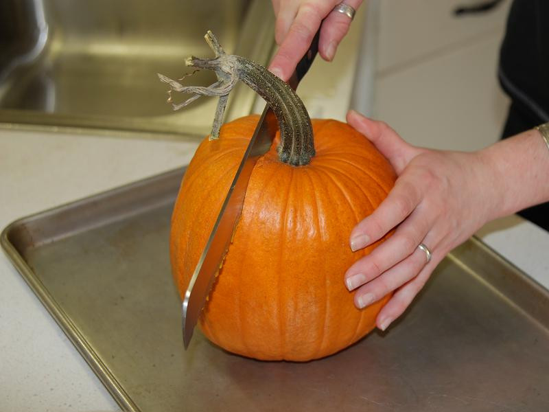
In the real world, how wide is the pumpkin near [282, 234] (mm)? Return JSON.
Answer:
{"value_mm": 226}
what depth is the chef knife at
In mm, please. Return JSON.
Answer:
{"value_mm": 913}
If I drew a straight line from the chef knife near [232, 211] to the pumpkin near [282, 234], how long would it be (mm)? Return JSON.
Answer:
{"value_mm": 49}
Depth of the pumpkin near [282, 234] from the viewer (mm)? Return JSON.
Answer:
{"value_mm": 934}
